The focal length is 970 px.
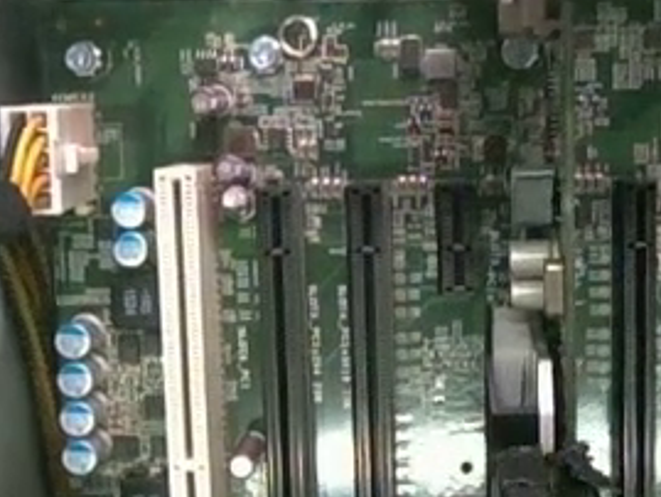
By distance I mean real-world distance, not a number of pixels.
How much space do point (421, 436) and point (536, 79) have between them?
8.9 centimetres

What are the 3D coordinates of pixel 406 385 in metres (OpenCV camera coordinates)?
(0.018, 0.032, 0.233)

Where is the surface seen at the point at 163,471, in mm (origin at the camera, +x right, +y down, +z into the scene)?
(-38, 52, 243)

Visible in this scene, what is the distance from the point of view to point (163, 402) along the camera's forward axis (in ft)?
0.792

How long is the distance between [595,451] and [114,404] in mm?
114

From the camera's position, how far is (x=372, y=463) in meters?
0.236

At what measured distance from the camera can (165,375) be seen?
0.753 feet

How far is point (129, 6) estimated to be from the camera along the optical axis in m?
0.230

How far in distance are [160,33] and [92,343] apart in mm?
73

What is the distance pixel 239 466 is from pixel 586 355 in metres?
0.084

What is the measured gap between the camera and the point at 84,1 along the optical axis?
0.231m

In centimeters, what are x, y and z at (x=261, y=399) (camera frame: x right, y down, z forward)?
(-1.5, 3.5, 23.7)

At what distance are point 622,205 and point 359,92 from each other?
66 mm

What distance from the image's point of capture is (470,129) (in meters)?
0.222

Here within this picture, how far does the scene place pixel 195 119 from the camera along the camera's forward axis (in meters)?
0.231

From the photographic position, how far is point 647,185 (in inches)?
8.39

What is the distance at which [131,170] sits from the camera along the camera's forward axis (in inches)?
9.24
